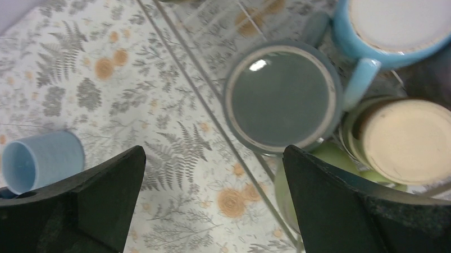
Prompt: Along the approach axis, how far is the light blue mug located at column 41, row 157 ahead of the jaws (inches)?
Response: about 4.7 in

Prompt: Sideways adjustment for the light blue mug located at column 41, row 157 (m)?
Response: left 0.277 m

